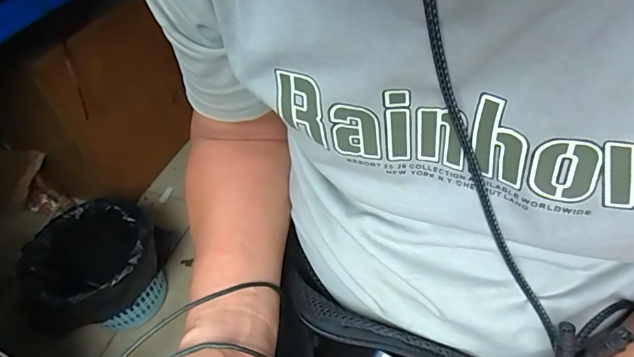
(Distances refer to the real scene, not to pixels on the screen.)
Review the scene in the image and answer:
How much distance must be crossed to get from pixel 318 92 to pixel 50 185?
1239 millimetres

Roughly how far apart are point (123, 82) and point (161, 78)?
13.0 centimetres

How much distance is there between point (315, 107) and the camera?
241 mm

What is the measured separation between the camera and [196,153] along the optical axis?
403 mm

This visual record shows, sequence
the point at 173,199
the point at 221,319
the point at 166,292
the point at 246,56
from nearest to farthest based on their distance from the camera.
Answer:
the point at 246,56 < the point at 221,319 < the point at 166,292 < the point at 173,199

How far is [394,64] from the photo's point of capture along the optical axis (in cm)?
19.9

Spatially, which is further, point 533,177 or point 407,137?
point 407,137

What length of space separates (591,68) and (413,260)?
15.5 centimetres

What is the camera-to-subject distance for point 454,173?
236mm

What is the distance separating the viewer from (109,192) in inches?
49.37

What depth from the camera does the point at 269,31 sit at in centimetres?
22.8

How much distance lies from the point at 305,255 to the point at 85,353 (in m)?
0.841

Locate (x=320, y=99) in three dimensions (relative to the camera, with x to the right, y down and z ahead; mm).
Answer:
(2, -43, 235)

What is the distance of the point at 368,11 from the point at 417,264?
0.516 feet

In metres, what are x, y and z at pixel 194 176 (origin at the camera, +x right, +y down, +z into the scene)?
(-0.105, -0.002, 0.394)

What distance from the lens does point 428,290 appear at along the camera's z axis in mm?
264

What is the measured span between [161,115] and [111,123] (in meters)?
0.174

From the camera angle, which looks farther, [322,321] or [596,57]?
[322,321]

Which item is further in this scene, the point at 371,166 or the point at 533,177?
the point at 371,166

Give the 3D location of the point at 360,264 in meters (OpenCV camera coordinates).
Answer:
(0.031, 0.059, 0.302)

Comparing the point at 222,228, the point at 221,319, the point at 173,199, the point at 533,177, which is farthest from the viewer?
the point at 173,199

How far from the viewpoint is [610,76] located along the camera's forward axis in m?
0.159

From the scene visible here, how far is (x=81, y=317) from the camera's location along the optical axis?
90.5 centimetres
